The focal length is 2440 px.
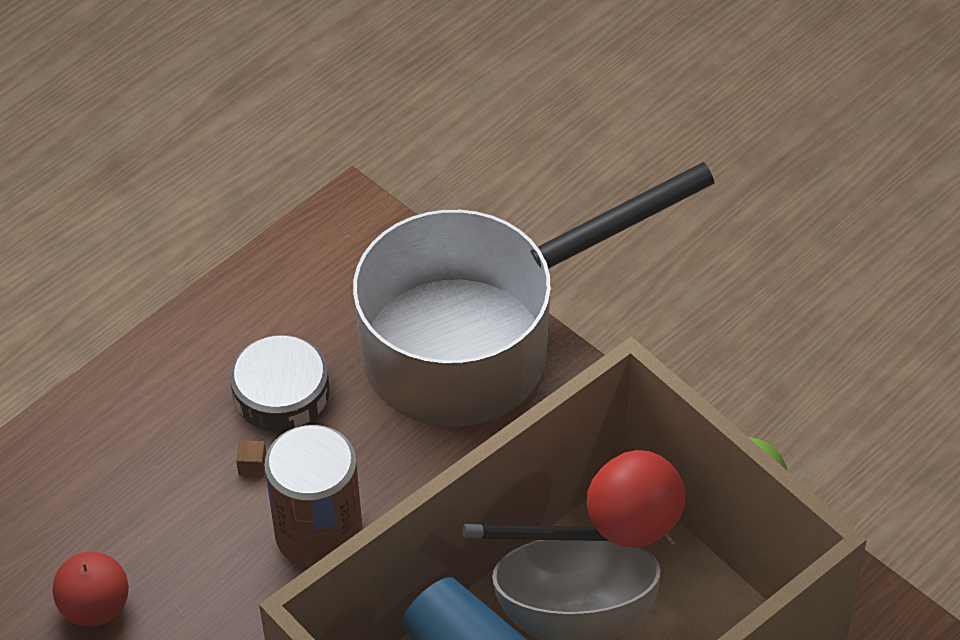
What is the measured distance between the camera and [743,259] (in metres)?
3.061

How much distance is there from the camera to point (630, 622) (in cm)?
184.9

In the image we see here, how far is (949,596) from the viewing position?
9.031 ft

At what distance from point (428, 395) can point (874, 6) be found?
1458mm

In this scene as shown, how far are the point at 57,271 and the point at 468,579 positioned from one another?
47.57 inches

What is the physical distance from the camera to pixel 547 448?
1.962 m

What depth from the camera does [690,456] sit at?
1.975 m

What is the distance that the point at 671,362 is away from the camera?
9.720ft

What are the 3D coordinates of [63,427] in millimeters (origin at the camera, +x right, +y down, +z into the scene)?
(-364, 94, 2131)

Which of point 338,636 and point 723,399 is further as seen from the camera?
point 723,399

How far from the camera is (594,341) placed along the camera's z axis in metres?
2.984

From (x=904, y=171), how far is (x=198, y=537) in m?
1.394

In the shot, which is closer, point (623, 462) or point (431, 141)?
point (623, 462)

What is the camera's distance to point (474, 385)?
2.080 meters

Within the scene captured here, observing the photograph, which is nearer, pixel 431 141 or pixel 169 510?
pixel 169 510

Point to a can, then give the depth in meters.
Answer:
[279, 383], 2.114 meters

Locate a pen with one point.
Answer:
(532, 532)

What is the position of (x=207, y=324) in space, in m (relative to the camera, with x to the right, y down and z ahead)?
(-0.246, 0.004, 2.200)

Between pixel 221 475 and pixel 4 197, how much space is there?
1153 millimetres
